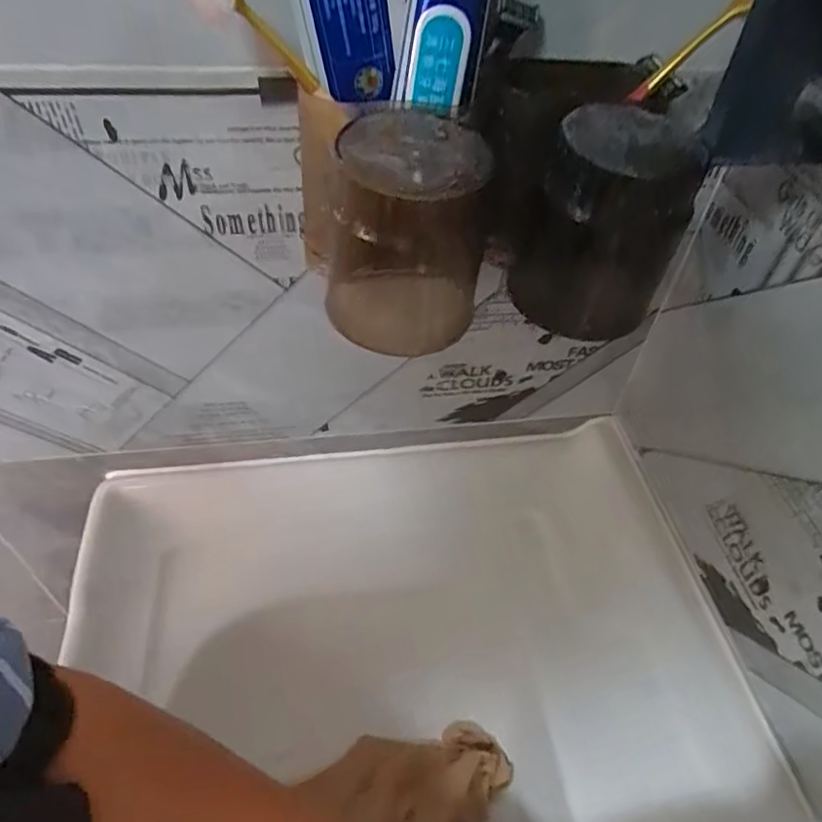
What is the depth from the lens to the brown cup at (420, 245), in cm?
29.3
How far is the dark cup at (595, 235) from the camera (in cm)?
31.0
